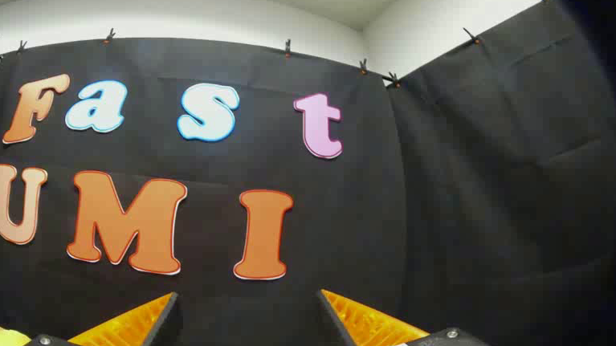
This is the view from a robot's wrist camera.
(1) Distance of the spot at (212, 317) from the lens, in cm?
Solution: 62.1
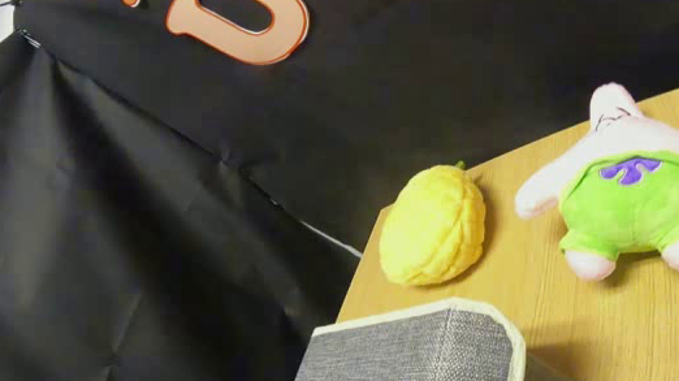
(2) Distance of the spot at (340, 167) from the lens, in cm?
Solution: 99.6
